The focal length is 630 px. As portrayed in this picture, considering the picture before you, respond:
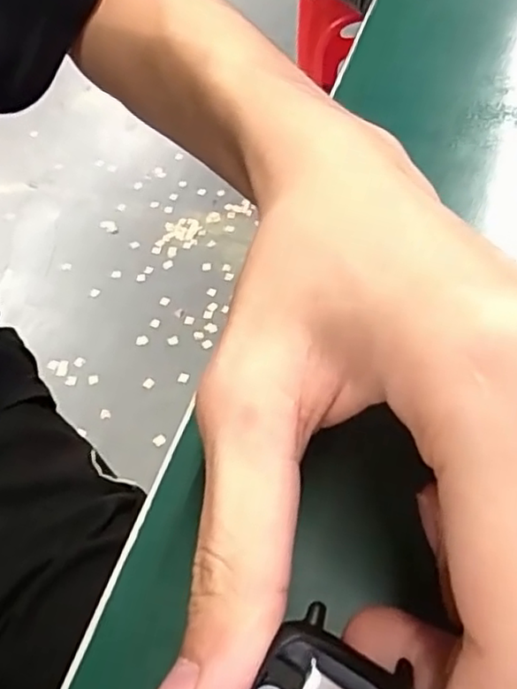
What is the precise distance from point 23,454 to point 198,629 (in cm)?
27.1

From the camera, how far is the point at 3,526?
326mm

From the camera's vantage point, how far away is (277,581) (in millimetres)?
121

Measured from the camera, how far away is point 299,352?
13.3 cm

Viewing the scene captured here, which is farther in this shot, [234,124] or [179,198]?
[179,198]

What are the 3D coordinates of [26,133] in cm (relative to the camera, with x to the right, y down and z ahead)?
(-55.2, -51.3, 150.9)

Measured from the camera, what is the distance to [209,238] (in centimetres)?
128.5

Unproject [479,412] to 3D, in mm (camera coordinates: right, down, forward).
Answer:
(35, 10, 99)

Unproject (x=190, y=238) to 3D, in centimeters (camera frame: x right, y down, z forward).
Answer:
(-13.7, -22.3, 129.1)

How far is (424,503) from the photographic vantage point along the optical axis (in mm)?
145

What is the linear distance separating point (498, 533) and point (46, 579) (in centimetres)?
27.6

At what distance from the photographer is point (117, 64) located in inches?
11.28

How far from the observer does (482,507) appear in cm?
9.9

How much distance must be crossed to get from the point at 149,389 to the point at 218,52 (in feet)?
2.931

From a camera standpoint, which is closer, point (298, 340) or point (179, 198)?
point (298, 340)

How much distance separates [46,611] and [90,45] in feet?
0.887

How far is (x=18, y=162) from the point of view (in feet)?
4.807

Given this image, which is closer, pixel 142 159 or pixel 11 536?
pixel 11 536

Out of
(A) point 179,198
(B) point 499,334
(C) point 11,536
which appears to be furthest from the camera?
(A) point 179,198

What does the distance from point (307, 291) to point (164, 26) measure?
165 millimetres

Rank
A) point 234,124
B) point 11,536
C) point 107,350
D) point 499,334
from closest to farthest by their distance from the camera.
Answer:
point 499,334
point 234,124
point 11,536
point 107,350

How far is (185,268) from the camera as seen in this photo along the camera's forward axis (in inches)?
49.47

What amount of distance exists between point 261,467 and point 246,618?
2.7 centimetres
